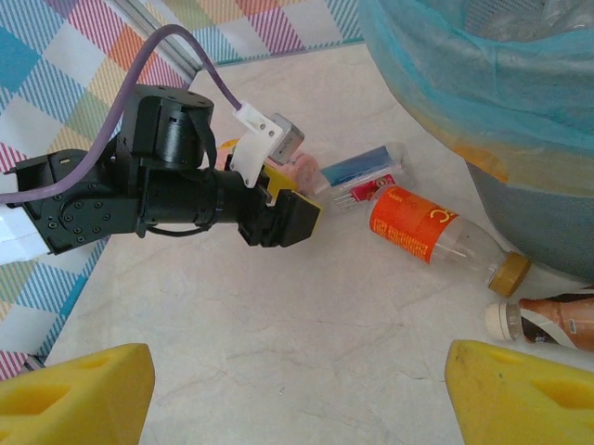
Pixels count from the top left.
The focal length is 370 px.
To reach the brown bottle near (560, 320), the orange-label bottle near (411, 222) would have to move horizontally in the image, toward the right.
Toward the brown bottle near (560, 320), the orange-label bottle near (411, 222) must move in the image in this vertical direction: down.
